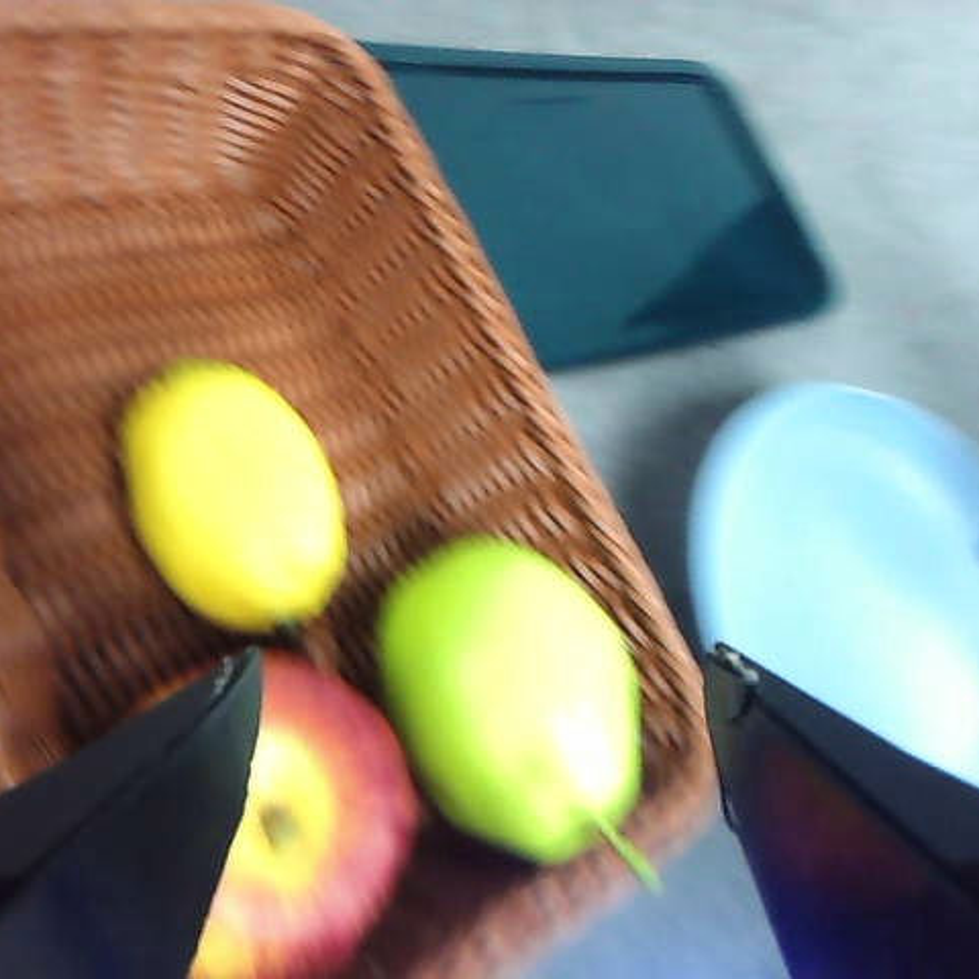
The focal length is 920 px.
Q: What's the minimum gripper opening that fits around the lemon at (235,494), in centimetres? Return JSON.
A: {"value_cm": 5.5}
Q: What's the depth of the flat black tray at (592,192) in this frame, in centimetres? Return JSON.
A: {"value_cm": 44.0}
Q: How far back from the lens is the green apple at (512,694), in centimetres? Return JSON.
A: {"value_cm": 23.8}
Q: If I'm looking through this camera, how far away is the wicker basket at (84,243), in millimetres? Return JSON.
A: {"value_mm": 308}
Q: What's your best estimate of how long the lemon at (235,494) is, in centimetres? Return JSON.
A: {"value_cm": 7.8}
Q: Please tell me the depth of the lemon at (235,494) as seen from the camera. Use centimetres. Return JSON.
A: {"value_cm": 24.5}
